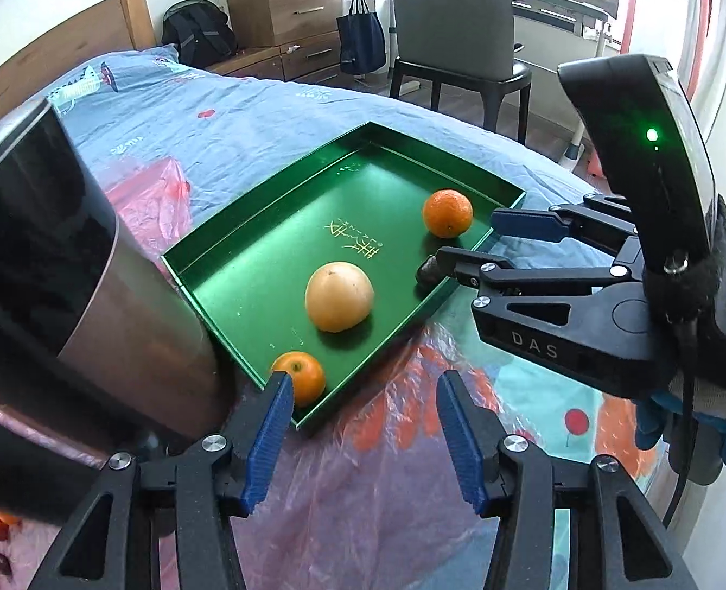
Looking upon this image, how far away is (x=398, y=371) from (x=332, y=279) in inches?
3.11

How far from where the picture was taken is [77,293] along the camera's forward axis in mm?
96

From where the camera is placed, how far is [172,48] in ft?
3.260

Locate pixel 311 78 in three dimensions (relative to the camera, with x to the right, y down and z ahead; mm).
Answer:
(-269, -1142, 1478)

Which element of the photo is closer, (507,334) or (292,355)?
(507,334)

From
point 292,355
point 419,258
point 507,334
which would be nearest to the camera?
point 507,334

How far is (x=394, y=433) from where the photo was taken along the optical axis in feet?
0.649

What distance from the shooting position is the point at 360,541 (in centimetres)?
16.1

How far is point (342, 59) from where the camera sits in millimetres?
1334

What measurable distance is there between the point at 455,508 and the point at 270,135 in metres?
0.501

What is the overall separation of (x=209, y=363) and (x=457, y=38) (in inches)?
42.37

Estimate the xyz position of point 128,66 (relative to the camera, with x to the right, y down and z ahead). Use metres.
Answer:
(-0.843, -0.821, 0.756)

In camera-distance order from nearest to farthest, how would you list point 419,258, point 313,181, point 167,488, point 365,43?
1. point 167,488
2. point 419,258
3. point 313,181
4. point 365,43

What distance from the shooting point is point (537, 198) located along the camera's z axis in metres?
0.320

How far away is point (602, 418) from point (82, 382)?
0.323m

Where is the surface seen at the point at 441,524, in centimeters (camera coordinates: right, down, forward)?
(4.8, 14.1, 16.6)

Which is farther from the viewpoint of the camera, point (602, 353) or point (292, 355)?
point (292, 355)

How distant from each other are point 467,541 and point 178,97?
103.2cm

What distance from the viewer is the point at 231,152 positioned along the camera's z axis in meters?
0.429

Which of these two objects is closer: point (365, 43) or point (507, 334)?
point (507, 334)

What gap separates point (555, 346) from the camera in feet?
0.318

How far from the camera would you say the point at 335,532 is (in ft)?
0.534

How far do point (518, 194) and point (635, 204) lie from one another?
0.263 meters
